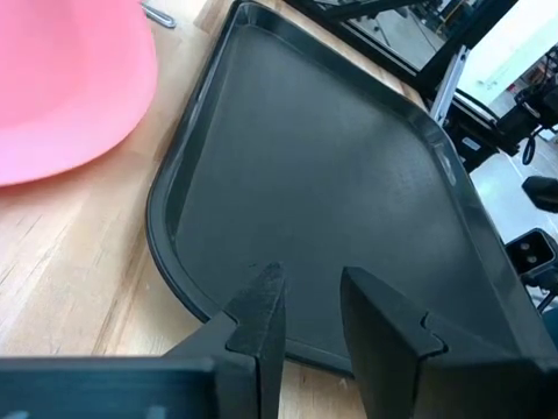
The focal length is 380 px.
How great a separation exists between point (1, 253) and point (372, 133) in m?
0.323

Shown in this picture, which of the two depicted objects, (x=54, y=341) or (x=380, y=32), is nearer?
(x=54, y=341)

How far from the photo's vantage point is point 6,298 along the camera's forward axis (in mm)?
132

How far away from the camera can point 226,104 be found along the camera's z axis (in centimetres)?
27.1

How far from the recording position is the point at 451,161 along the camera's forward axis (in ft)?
1.394

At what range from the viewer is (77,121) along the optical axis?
0.620ft

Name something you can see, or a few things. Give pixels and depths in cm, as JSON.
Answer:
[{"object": "tray", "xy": [347, 198], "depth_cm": 28.5}]

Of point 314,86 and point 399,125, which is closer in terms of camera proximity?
point 314,86

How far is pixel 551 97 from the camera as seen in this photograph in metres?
0.753

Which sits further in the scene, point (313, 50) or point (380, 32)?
point (380, 32)

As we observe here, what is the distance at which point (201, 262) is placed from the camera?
18.3 centimetres

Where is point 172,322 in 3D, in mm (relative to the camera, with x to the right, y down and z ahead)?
(-45, 48, 159)

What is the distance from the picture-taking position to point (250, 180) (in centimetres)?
23.7

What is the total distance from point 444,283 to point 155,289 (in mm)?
225

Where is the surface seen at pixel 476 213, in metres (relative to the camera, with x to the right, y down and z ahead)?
(0.197, 0.004, 0.375)

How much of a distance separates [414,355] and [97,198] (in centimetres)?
15.6

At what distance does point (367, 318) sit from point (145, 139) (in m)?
0.168

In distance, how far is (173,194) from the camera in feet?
0.604
